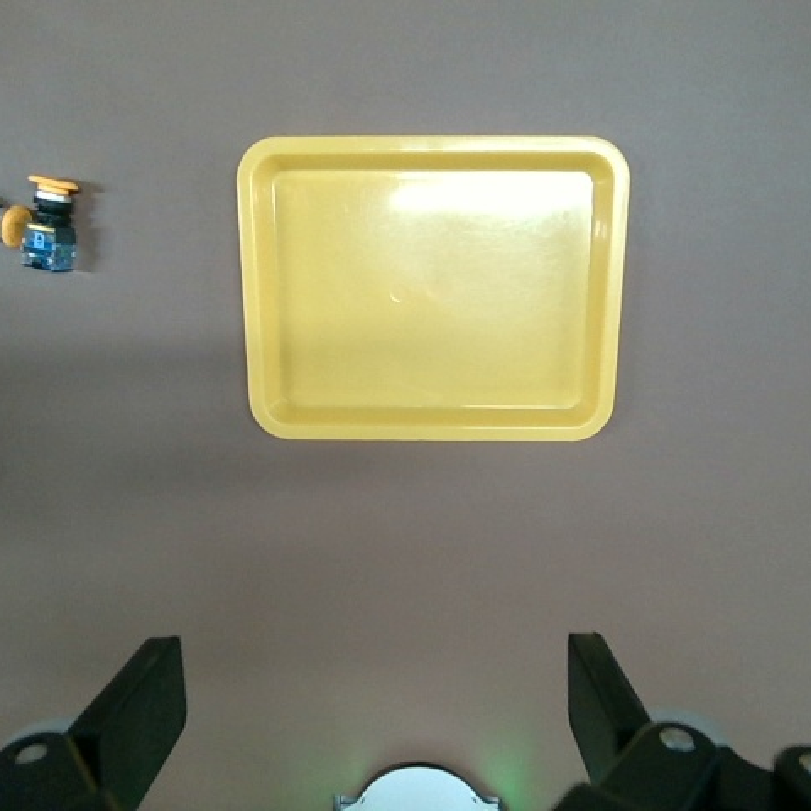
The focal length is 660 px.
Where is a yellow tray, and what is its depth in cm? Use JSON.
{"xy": [431, 416], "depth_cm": 61.6}
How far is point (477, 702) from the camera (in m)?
0.694
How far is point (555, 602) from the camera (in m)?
0.665
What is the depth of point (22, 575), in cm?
68.0
